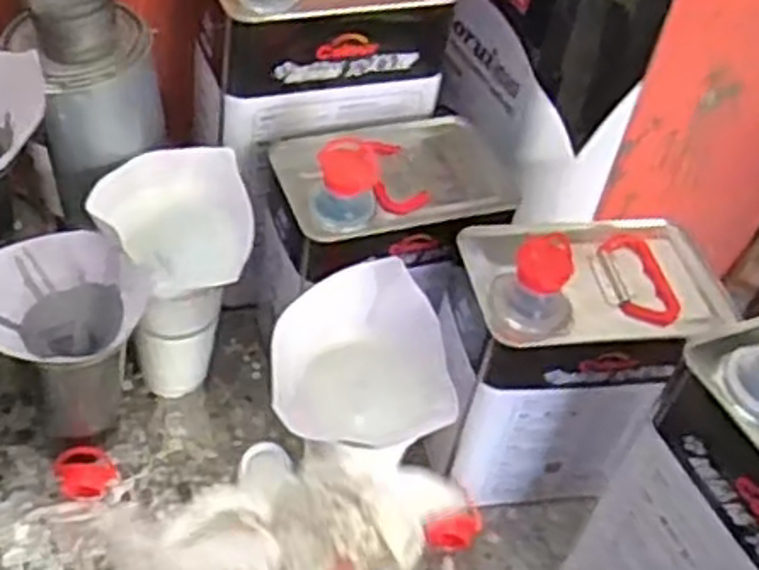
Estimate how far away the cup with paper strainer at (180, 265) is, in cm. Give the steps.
Endpoints: (127, 162), (203, 385)
Physical size ≈ 17.8 cm
Apparent size = sqrt((203 - 127)^2 + (385 - 162)^2) = 236 px
Focal length ≈ 990 px
Depth = focal length * physical size / apparent size = 990 * 17.8 / 236 = 74.7 cm
